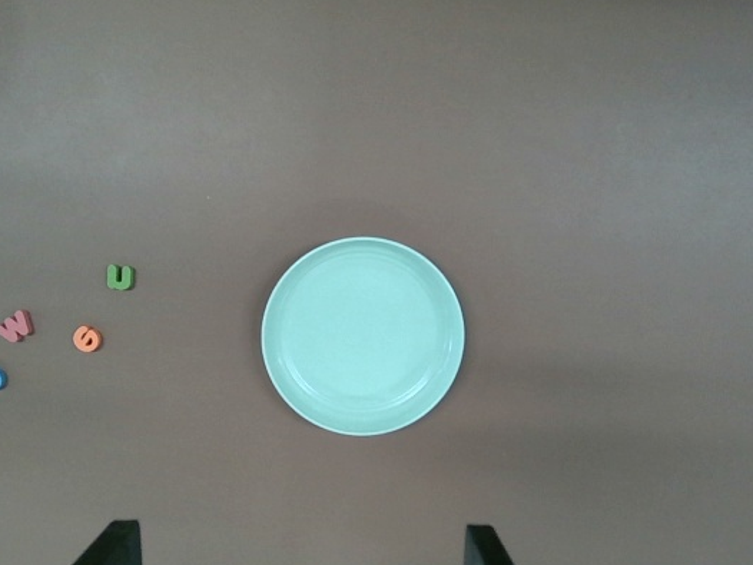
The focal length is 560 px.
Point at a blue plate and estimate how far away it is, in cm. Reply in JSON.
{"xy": [364, 325], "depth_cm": 55.9}
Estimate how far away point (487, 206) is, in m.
0.539
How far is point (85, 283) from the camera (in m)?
0.558
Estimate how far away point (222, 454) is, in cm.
59.5
